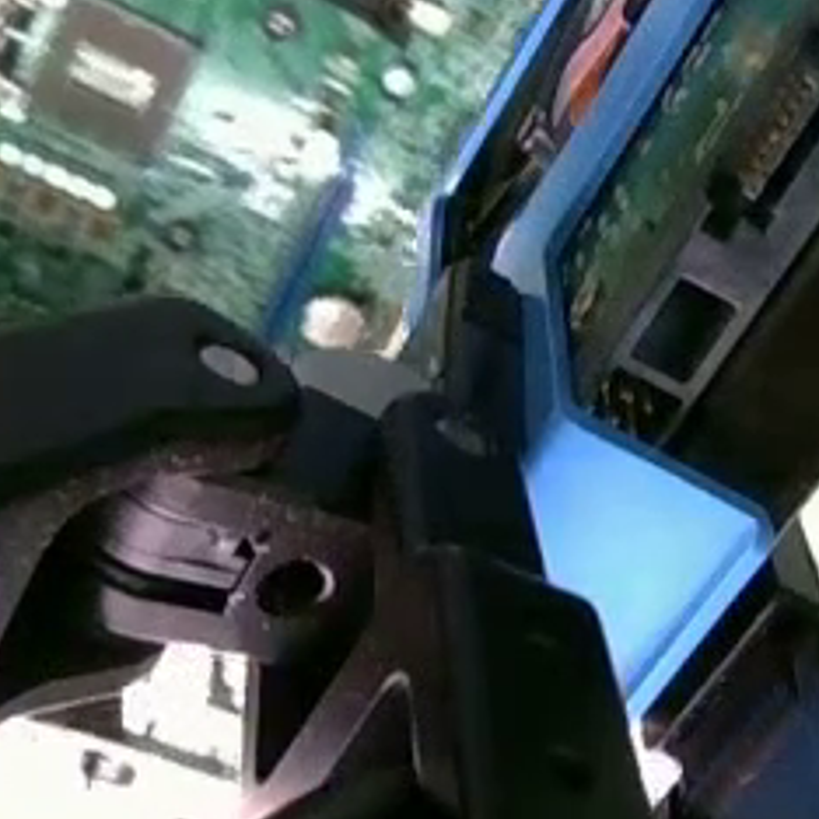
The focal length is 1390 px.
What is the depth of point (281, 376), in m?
0.112
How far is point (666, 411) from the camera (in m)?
0.133
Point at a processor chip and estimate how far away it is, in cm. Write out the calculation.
Pixel: (113, 78)
Edges: (51, 52), (178, 104)
Apparent span = sqrt((178 - 51)^2 + (104 - 52)^2) = 137 px
Actual span: about 3.9 cm
Depth = focal length * actual span / apparent span = 1390 * 3.9 / 137 = 39.6 cm
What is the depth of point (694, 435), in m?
0.133
